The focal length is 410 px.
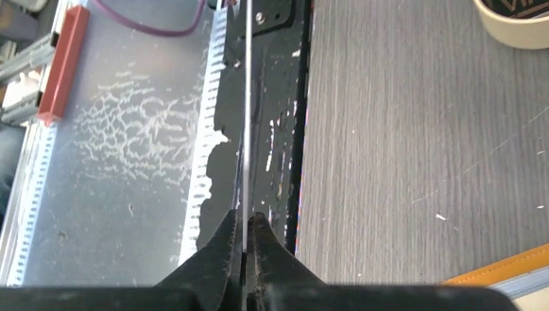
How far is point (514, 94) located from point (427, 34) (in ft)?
0.28

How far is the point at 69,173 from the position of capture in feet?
1.94

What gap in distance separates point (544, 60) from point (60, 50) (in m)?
0.69

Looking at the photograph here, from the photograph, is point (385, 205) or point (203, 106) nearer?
point (385, 205)

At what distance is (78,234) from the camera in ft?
1.74

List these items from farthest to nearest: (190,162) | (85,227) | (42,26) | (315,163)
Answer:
(42,26) > (85,227) > (190,162) > (315,163)

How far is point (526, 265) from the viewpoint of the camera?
24.3 cm

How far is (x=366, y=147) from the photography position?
0.33 meters

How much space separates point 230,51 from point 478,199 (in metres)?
0.30

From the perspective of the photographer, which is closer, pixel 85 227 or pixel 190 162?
pixel 190 162

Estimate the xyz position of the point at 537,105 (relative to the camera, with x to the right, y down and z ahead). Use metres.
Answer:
(0.169, -0.032, 0.272)

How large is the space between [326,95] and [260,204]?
115 mm

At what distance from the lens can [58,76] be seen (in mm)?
663

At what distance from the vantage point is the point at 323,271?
322mm

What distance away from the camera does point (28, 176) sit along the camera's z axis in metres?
0.67

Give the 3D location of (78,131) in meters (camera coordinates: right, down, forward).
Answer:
(-0.300, -0.036, 0.610)

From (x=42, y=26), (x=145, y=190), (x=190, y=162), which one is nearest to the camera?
(x=190, y=162)

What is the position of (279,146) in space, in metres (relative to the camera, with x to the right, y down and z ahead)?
(0.004, -0.009, 0.384)

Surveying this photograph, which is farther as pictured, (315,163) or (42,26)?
(42,26)

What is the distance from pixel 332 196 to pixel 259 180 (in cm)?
7.9

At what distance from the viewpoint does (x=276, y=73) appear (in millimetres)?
412

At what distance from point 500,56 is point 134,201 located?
396 mm

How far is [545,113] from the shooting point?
268 mm
